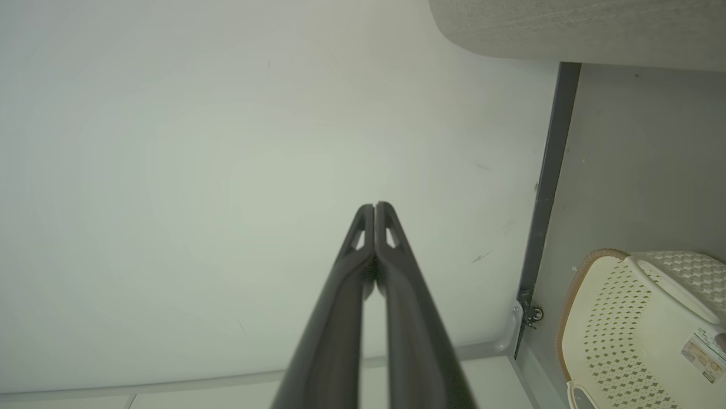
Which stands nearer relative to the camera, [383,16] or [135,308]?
[383,16]

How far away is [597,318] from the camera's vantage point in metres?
0.47

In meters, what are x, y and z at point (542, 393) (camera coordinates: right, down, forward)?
(0.462, 0.487, 0.731)

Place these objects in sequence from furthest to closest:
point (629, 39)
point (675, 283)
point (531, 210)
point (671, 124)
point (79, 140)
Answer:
point (531, 210) → point (79, 140) → point (671, 124) → point (675, 283) → point (629, 39)

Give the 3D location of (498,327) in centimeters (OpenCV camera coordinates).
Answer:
(40.7, 37.0, 86.7)

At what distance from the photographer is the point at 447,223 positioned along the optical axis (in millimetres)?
678

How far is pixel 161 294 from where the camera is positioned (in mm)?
680

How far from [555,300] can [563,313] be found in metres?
0.28

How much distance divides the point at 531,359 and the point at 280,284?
72.9 centimetres

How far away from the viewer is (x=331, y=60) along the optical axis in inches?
19.32

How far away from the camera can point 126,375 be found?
0.80m

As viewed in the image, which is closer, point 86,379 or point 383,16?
point 383,16

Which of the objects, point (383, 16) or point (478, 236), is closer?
point (383, 16)

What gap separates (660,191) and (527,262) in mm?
369

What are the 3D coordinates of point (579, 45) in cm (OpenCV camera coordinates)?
(15.4, -11.3, 20.0)

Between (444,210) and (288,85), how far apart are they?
416mm

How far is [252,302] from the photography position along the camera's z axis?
0.73 metres

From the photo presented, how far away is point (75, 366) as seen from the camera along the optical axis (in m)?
0.76

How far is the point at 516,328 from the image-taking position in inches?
30.93

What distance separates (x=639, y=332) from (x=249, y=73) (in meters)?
0.79

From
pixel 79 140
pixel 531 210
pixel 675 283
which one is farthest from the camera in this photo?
pixel 531 210

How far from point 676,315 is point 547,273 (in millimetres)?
321

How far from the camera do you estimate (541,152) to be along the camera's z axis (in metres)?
0.61
